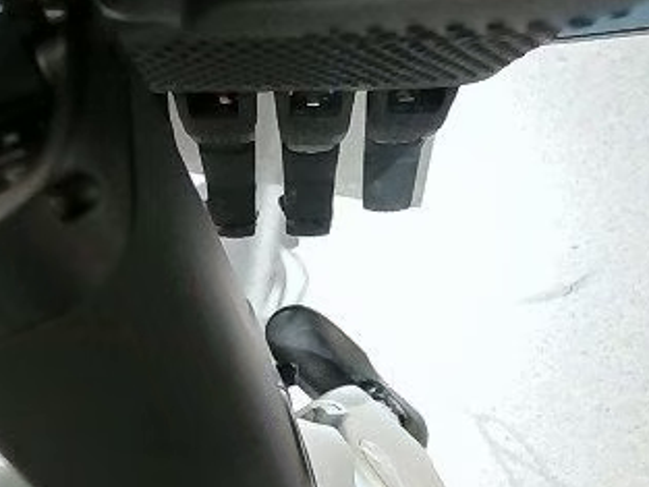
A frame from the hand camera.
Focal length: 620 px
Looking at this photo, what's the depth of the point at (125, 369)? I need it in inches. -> I'd say 2.3in.
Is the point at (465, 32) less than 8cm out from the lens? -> yes
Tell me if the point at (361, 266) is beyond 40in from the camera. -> no
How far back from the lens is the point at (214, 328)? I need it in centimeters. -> Roughly 6.4cm from the viewpoint.
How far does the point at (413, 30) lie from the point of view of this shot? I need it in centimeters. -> About 6.3cm from the camera.
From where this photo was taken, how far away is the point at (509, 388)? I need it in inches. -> Close to 25.9in.
